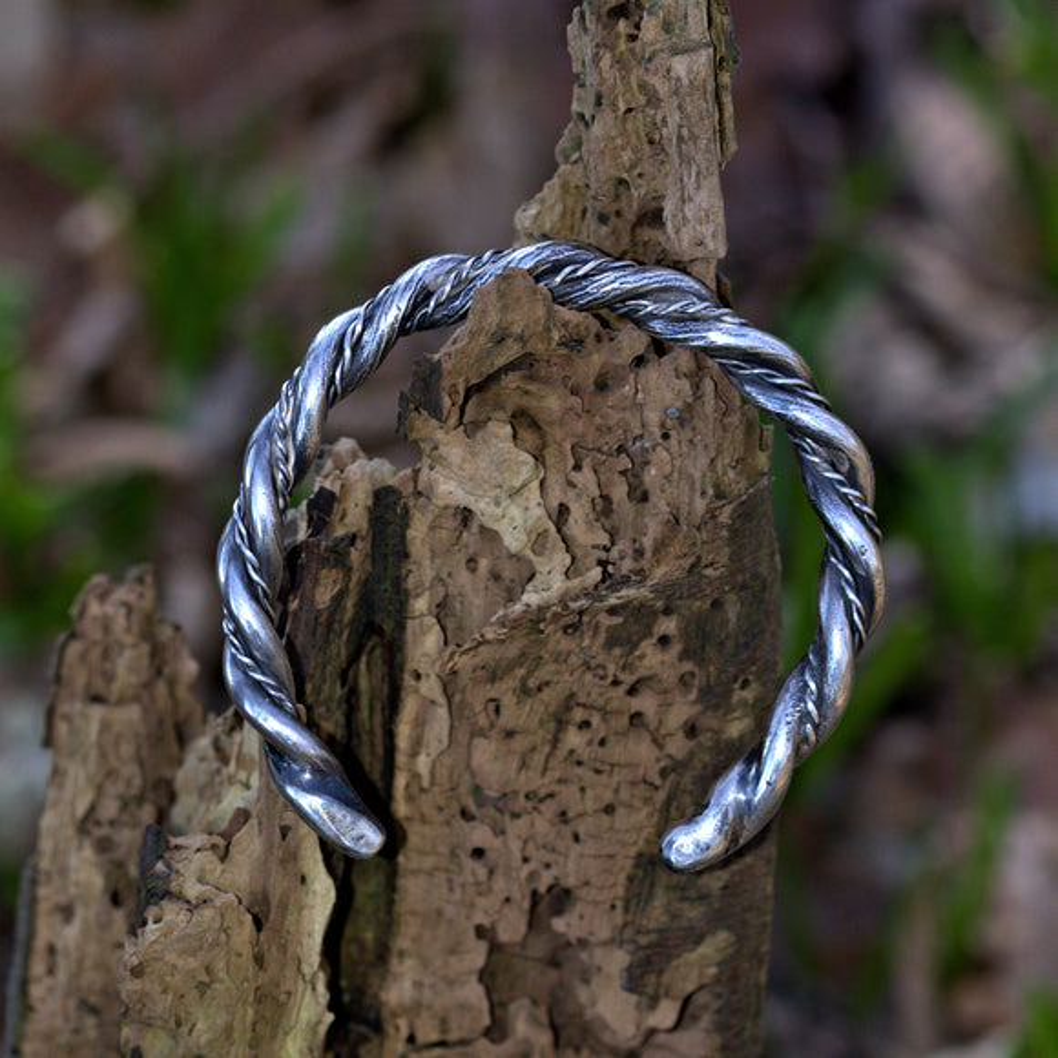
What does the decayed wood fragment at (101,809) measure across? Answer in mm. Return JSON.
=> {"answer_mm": 14}
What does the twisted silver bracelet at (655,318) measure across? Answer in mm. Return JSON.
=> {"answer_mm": 64}
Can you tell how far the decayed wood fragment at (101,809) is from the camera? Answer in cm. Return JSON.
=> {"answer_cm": 23.1}
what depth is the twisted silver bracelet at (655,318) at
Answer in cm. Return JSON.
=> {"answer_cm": 19.2}
